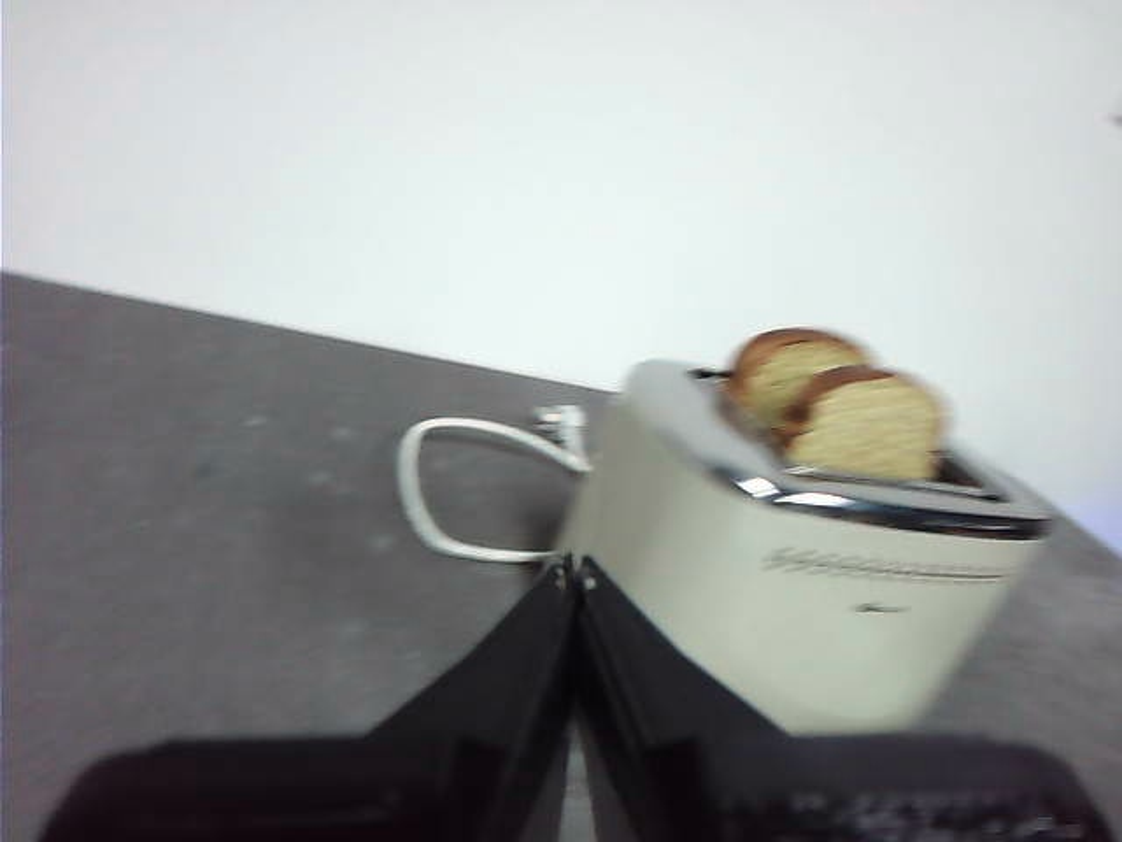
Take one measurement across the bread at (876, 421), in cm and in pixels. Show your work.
Real size ≈ 9.0 cm
Endpoints: (785, 410), (940, 430)
Size in pixels = sqrt((940 - 785)^2 + (430 - 410)^2) = 156 px
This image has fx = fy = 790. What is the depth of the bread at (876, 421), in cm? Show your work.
Distance = focal length * real size / size in pixels = 790 * 9.0 / 156 = 45.6 cm
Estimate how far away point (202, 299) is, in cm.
77.9
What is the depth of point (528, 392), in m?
0.869
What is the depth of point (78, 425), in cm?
55.3
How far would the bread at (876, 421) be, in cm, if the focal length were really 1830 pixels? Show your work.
Distance = focal length * real size / size in pixels = 1830 * 9.0 / 156 = 105.6 cm
